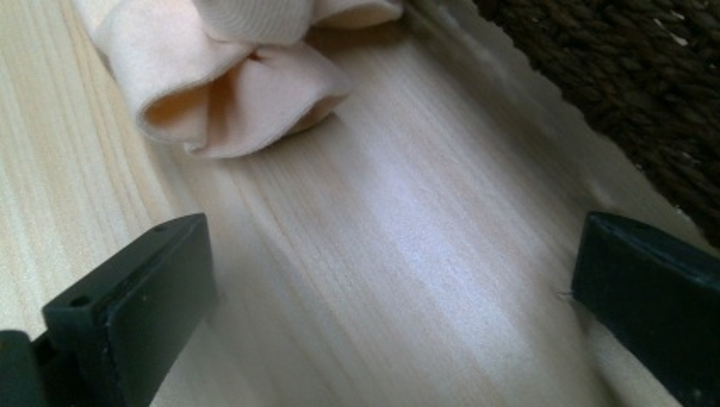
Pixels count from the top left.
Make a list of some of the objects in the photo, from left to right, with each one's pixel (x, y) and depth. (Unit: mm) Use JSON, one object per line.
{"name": "pale pink cloth", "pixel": [218, 78], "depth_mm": 94}
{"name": "dark brown woven basket", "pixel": [644, 75], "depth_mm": 90}

